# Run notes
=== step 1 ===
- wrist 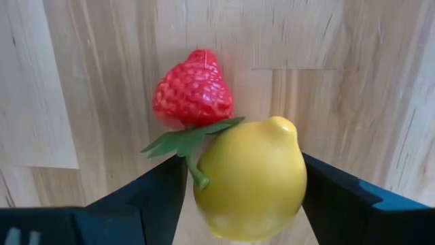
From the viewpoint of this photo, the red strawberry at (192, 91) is 7.8 centimeters away.
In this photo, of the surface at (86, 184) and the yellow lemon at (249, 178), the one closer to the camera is the yellow lemon at (249, 178).
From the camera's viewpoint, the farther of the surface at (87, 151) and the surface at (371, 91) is the surface at (87, 151).
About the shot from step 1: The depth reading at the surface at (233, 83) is 10.1 centimeters.
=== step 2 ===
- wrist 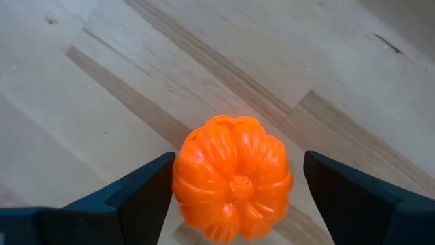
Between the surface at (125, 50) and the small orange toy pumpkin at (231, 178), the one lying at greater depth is the surface at (125, 50).
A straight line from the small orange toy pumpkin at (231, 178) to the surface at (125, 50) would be 9.1 centimeters long.
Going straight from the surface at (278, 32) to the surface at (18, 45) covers 14.8 centimeters.
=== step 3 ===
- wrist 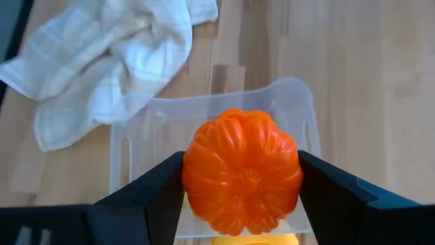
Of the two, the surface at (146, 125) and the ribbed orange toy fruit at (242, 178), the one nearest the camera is the ribbed orange toy fruit at (242, 178).
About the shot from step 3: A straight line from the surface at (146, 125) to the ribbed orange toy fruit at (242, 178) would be 24.2 centimeters long.
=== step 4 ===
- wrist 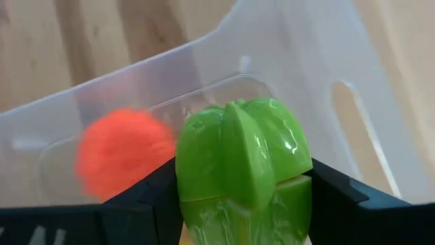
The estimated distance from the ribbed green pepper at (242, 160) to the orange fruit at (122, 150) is 9.7 centimeters.
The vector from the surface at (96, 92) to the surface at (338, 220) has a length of 16.1 centimeters.
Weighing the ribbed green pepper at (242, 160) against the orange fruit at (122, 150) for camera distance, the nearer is the ribbed green pepper.
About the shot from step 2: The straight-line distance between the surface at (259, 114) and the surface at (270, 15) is 5.0 centimeters.
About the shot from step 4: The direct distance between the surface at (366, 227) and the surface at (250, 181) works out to 3.3 centimeters.
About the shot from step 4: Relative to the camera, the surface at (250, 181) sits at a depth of 7.1 centimeters.
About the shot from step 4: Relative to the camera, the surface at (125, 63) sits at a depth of 15.7 centimeters.
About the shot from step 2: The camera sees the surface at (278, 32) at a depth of 11.3 centimeters.
